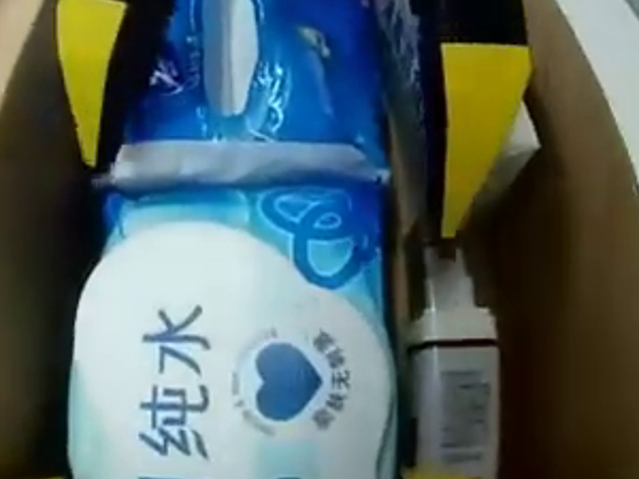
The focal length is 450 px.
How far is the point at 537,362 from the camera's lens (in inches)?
5.31

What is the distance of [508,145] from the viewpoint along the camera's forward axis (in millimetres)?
122

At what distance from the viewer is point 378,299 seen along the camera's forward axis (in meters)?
0.11

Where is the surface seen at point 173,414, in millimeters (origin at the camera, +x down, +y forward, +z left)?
(38, 90, 31)

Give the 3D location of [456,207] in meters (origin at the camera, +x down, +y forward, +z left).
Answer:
(-0.008, 0.106, -0.033)

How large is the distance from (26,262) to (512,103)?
4.74 inches

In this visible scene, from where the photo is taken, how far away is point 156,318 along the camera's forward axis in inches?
3.81

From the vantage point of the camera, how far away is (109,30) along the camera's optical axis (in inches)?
3.53

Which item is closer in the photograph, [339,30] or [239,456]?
[239,456]

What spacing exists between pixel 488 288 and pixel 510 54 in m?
0.10

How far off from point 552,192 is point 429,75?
67 mm

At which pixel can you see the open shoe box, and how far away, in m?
(595, 426), 0.101 m

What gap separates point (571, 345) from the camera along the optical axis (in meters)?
0.12

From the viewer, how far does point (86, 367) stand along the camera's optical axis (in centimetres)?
9.2

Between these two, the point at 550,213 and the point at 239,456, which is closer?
the point at 239,456

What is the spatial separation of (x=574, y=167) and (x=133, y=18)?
0.13m

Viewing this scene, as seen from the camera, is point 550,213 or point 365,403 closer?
point 365,403

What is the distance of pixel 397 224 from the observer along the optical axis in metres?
0.16
